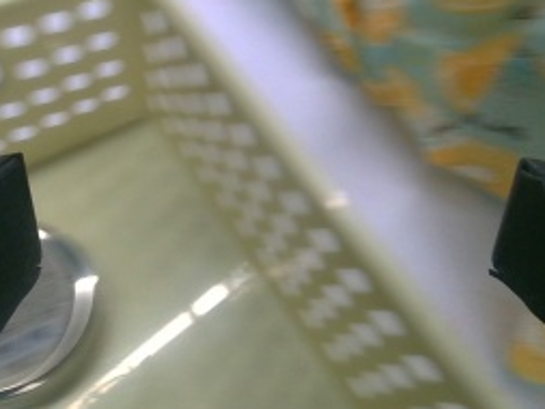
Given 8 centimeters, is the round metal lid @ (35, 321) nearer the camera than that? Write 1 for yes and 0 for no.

0

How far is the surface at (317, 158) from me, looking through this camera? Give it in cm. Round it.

24

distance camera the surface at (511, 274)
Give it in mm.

87

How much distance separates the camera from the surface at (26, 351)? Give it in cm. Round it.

16

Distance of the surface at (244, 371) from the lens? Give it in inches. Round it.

7

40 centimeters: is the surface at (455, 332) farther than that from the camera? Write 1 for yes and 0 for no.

0

